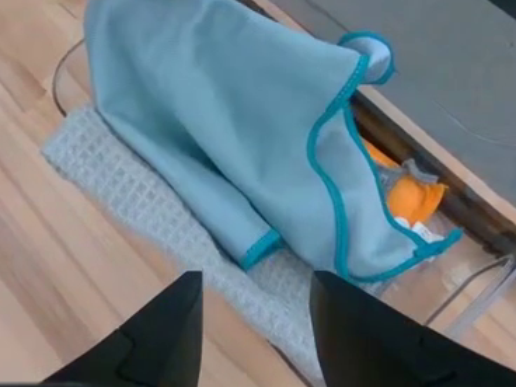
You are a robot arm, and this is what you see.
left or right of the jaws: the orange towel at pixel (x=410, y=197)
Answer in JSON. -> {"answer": "right"}
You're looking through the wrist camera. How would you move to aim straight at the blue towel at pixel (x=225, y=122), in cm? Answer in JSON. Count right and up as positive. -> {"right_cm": -0.7, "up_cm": 0.8}
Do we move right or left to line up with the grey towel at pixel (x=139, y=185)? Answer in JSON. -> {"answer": "left"}
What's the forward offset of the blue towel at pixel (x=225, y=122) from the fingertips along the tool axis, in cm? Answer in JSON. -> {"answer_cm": 17.8}
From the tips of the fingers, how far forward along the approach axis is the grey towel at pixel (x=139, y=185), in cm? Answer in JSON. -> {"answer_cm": 13.8}
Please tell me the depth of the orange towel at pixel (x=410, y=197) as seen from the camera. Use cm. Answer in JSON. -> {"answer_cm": 31.1}
